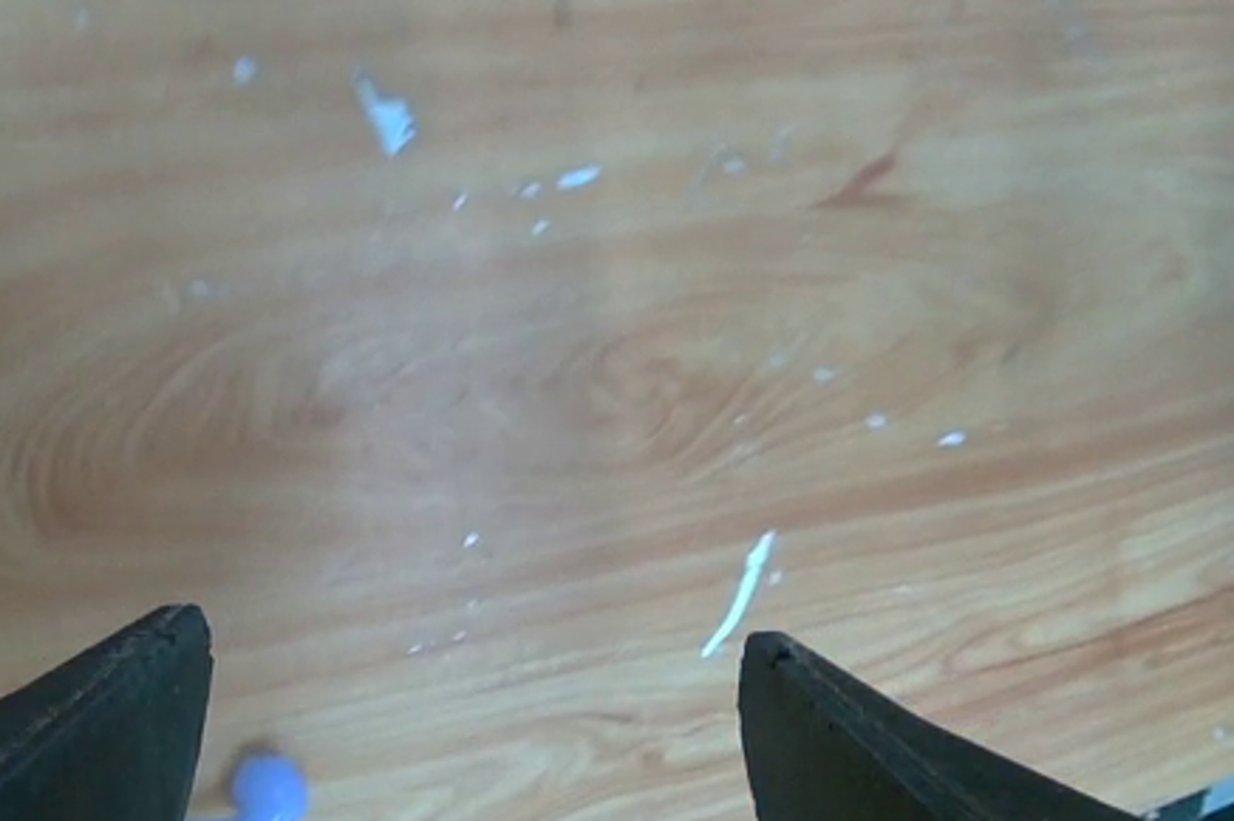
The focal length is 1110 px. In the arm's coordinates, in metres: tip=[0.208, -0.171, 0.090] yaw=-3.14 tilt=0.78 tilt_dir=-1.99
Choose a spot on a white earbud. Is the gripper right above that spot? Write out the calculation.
White earbud: pixel (267, 782)
Where the gripper would land: (317, 532)
Offset right in the image ≈ -0.011 m
Offset up in the image ≈ -0.051 m
Image right, in the arm's axes = (cos(yaw), sin(yaw)) = (cos(-3.14), sin(-3.14)) = (-1.000, -0.002)
Image up, in the arm's axes = (-sin(yaw), cos(yaw)) = (0.002, -1.000)
Move = offset right × image right + offset up × image up = -0.011 × (-1.000, -0.002) + (-0.051) × (0.002, -1.000) = (0.011, 0.051) m
Goal = tip + move = (0.208, -0.171) + (0.011, 0.051) = (0.219, -0.120) m
Distance to move = √(0.011² + 0.051²) = 0.052 m
Lined up (within 0.02 m)? 0.052 ≥ 0.02, so no
